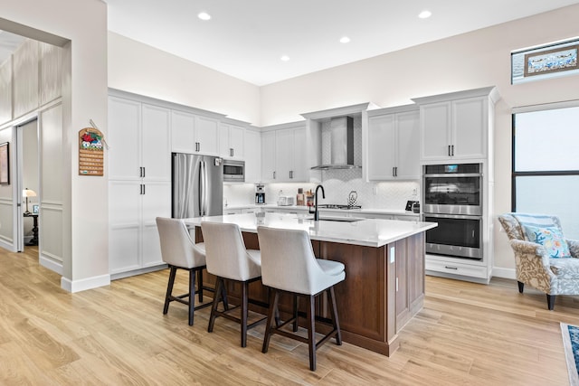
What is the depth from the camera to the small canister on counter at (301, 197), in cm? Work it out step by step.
Edge pixels: (300, 187), (300, 205)
Actual size across the line of sight: about 37.3 cm
Size in the image = 205 - 187 = 18 px
Focal length: about 330 px
Distance = focal length * actual size / size in the image = 330 * 37.3 / 18 = 683.8 cm
